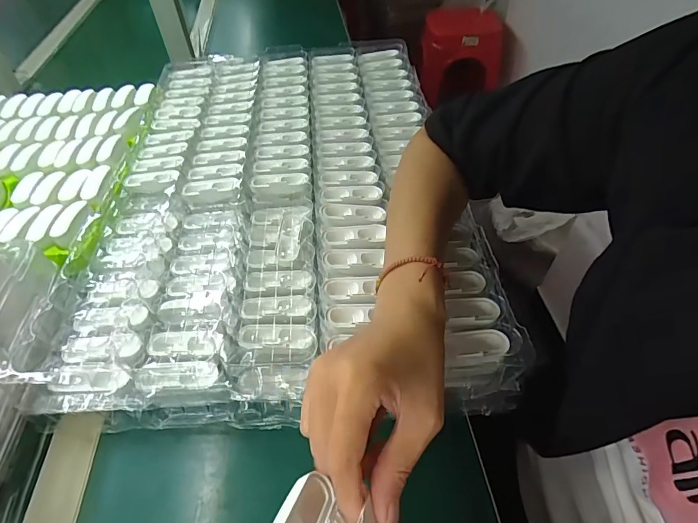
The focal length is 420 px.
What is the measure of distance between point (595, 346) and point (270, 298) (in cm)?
25.1

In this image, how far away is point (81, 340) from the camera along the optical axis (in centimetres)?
34.0

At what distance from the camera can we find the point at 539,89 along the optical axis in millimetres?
299

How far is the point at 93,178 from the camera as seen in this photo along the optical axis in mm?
509

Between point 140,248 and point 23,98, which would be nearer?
point 140,248

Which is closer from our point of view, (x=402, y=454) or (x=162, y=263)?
(x=402, y=454)

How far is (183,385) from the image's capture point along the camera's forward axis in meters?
0.316

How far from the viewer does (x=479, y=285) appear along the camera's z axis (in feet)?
1.212

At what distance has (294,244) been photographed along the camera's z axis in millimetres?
411

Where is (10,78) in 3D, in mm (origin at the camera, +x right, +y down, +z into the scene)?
(-628, -339, 734)

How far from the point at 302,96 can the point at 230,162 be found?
0.176 metres

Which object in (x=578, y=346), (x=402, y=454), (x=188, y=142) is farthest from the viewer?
(x=188, y=142)

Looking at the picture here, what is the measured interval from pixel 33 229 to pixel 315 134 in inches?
13.72

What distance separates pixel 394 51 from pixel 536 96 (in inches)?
17.02

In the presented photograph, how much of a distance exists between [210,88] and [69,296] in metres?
0.402

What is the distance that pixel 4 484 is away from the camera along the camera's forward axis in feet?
0.963

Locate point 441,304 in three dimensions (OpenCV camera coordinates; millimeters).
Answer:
(60, 28, 275)

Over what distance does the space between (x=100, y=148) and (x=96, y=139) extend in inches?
1.71

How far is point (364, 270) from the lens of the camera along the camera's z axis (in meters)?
0.377

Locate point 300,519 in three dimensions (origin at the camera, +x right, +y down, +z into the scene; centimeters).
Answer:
(-2.4, 12.8, 20.5)

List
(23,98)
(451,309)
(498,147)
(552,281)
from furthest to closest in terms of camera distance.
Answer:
(552,281) > (23,98) > (451,309) > (498,147)

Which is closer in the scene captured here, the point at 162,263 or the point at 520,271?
the point at 162,263

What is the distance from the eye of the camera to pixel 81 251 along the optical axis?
1.246 ft
